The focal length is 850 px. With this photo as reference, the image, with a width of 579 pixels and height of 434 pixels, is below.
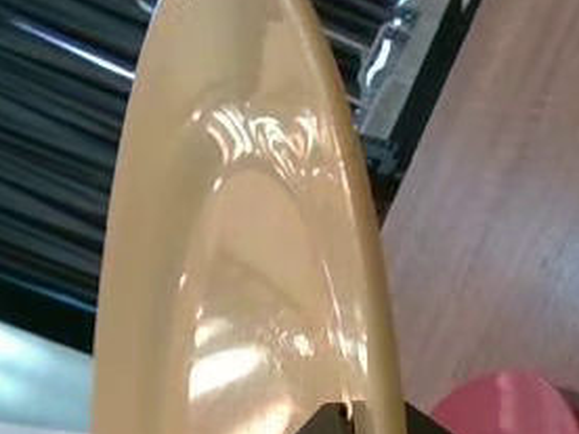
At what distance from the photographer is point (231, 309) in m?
0.178

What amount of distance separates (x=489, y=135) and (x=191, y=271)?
39.0 centimetres

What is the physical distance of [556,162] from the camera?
17.08 inches

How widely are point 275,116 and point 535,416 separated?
0.662 ft

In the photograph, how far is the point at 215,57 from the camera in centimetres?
16.8

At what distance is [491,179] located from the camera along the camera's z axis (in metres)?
0.512

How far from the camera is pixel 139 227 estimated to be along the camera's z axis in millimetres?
209

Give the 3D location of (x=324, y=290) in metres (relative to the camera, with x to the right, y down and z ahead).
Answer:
(0.006, 0.012, 0.140)

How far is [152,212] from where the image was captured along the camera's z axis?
205 millimetres

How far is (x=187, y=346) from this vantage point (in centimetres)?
19.7

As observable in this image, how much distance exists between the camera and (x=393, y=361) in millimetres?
77

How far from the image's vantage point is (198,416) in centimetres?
18.9

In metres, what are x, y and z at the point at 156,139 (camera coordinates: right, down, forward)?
(-0.031, -0.017, 0.197)

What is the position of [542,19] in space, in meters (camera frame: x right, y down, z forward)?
(0.156, -0.120, 0.544)
